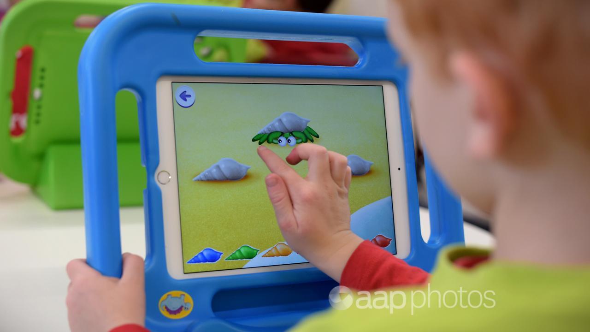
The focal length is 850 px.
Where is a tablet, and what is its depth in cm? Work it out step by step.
Position in the image: (238, 174)
Edges: (160, 186), (400, 142)
Size in pixels = sqrt((400 - 160)^2 + (186 - 142)^2) = 244 px
Real size: about 23.0 cm
Distance = focal length * real size / size in pixels = 850 * 23.0 / 244 = 80.1 cm
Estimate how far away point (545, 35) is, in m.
0.496
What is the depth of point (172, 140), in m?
0.770
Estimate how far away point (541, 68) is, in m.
0.501
